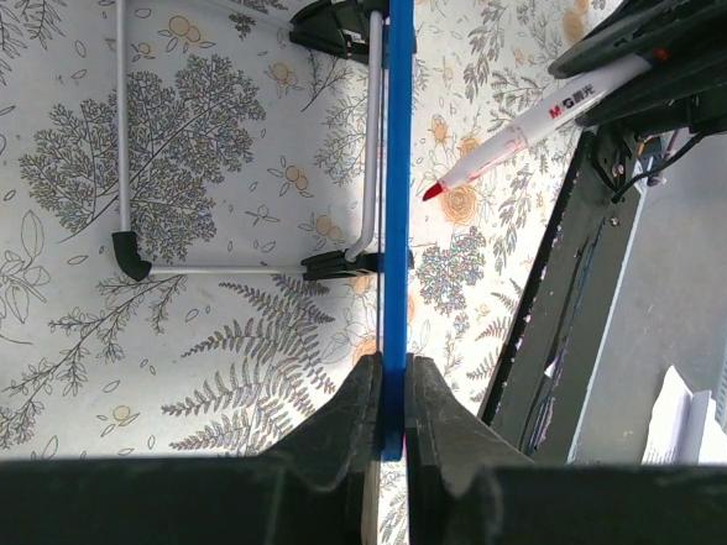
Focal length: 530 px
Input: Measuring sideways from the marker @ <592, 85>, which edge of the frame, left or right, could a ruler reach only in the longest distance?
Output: left
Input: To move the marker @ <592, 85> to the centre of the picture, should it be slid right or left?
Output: left
